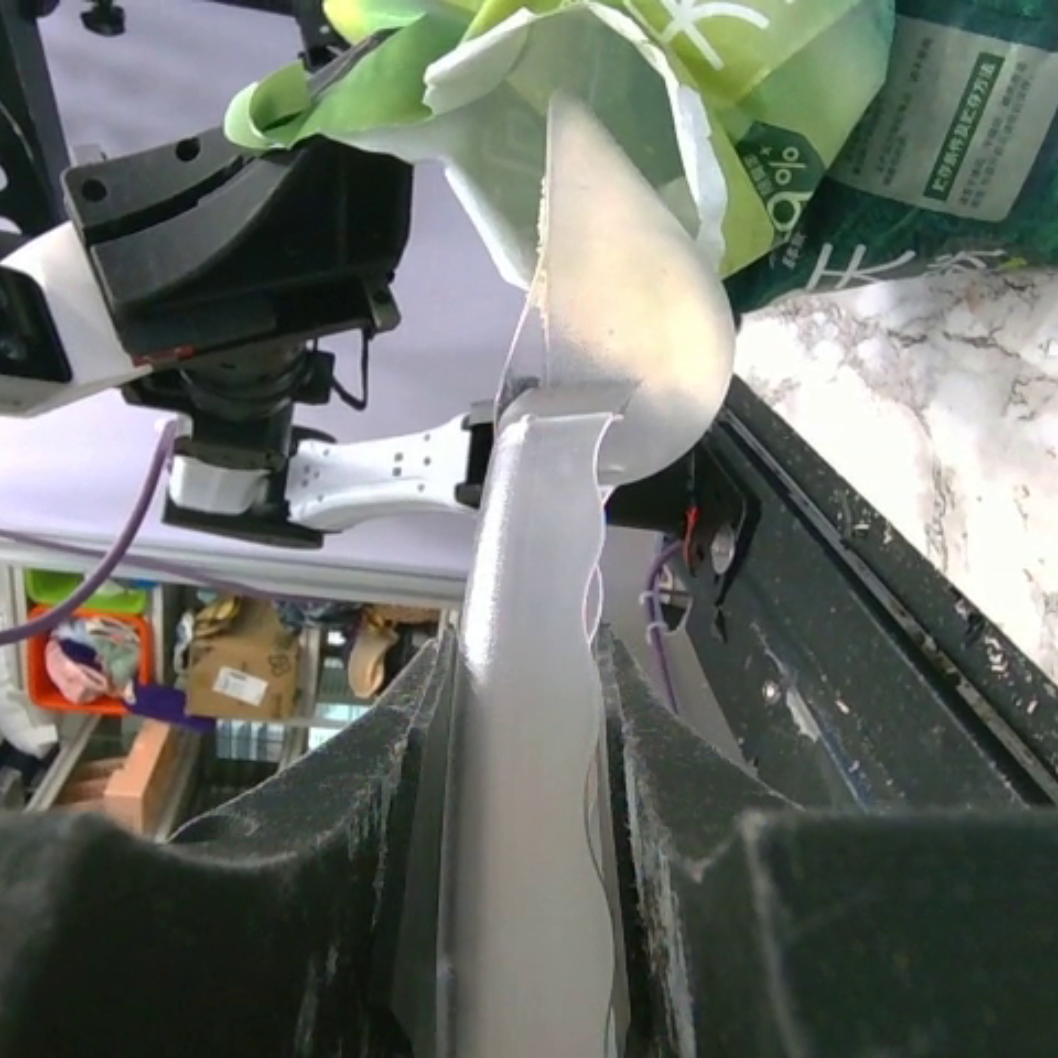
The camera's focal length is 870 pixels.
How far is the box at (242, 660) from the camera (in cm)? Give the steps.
True size ≈ 29.4 cm
Edge pixels: (190, 660), (298, 660)
Size in pixels = 298 − 190 = 108 px
Distance from the camera = focal length × true size / size in pixels = 870 × 29.4 / 108 = 236.8 cm
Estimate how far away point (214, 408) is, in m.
0.40
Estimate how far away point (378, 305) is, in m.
0.32
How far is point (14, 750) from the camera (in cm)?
257.8
